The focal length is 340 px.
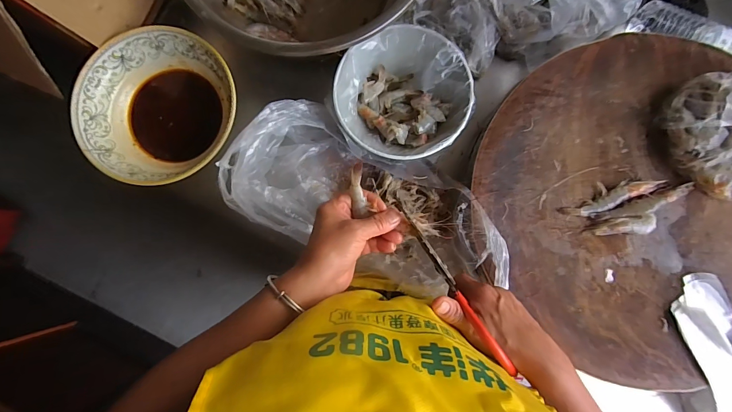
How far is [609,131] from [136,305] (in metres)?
1.503

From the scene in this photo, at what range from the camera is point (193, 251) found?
4.121ft

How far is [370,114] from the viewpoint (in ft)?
1.625

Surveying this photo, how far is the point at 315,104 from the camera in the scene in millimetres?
490

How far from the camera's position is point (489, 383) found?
0.237 metres

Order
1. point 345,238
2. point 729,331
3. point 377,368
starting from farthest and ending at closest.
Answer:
point 729,331 > point 345,238 > point 377,368

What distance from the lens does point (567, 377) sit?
12.20 inches

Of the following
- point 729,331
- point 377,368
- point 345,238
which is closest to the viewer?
point 377,368

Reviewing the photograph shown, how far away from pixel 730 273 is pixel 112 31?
35.42 inches

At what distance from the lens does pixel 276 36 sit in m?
0.549

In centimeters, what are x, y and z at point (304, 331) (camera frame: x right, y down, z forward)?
(-4.7, 9.5, 25.8)

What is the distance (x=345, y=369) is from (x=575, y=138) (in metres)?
0.428

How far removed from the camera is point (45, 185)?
121.2 centimetres

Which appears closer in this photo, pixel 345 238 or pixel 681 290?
pixel 345 238

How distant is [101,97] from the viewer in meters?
0.496

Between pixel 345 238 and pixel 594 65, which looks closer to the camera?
pixel 345 238

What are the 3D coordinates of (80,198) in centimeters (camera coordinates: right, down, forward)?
(-101.7, -2.6, 121.3)

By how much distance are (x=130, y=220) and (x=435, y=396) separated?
1.349 metres

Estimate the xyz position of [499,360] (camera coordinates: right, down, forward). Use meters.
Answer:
(0.124, 0.143, 0.316)

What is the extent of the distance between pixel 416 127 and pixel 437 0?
0.217m

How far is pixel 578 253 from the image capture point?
451 millimetres

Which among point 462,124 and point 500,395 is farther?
point 462,124

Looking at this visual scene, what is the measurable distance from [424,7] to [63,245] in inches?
57.61
